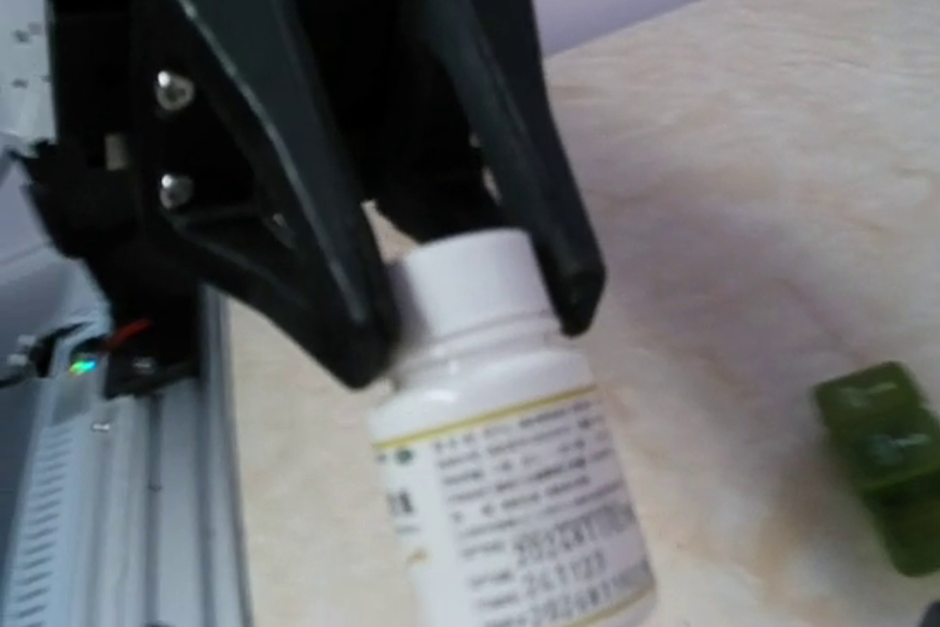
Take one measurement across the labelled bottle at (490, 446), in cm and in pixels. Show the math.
Physical span: about 3.1 cm
Edges: (384, 479), (605, 412)
Span in pixels = sqrt((605 - 384)^2 + (479 - 412)^2) = 231 px
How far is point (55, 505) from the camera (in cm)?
43.0
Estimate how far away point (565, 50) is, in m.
0.853
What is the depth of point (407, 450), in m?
0.111
